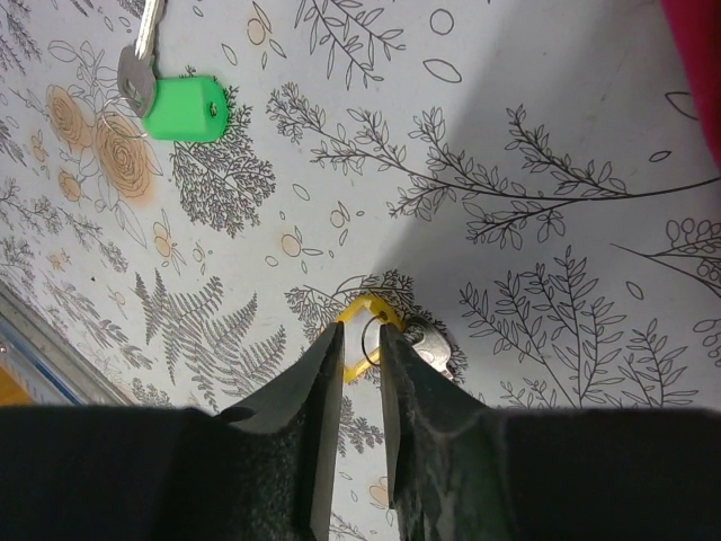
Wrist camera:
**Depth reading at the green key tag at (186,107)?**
16.0 centimetres

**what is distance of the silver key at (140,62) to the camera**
16.6 centimetres

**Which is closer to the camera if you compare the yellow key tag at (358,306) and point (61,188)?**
The yellow key tag at (358,306)

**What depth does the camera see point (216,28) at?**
14.5 centimetres

